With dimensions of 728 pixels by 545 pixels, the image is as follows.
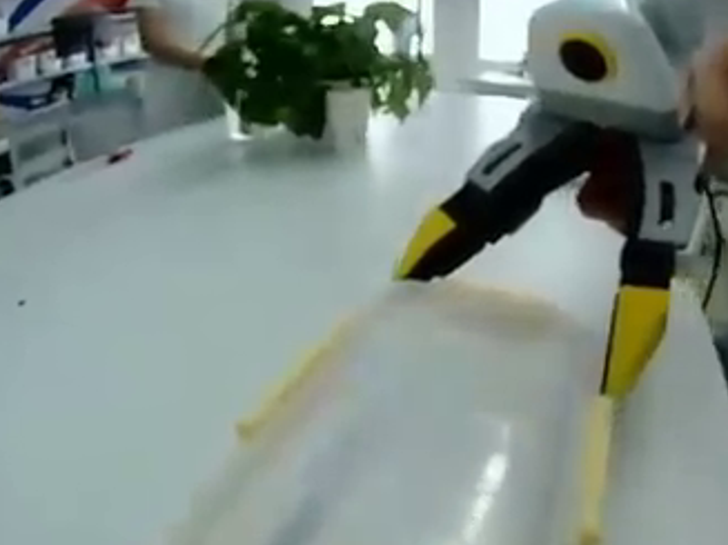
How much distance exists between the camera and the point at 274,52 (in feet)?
2.209

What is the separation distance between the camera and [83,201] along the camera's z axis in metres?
0.667

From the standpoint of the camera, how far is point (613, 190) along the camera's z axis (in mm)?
223

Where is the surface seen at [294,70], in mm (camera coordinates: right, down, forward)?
(-108, -322, 693)

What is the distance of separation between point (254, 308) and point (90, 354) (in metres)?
0.130

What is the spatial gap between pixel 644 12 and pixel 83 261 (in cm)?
51.7

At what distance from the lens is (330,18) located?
2.344 ft

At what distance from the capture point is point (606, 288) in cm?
37.7

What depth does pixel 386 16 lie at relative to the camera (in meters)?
0.759

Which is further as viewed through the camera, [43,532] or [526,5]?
[526,5]

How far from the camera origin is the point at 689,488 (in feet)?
0.607

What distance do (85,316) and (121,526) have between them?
222mm

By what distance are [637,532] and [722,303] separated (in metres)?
2.232

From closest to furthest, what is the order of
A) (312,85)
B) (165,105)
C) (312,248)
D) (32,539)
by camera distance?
(32,539) → (312,248) → (312,85) → (165,105)

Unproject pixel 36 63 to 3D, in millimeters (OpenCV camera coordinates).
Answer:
(-3444, -2399, 3798)

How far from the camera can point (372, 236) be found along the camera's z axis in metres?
0.464

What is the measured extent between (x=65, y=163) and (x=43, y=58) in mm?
2703

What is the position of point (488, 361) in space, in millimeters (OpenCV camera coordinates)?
(59, 41, 214)

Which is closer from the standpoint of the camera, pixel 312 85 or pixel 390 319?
pixel 390 319

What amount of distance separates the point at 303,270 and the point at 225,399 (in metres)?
0.165

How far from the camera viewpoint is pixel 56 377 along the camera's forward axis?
27.5 centimetres

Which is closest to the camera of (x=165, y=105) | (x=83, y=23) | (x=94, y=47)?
(x=165, y=105)
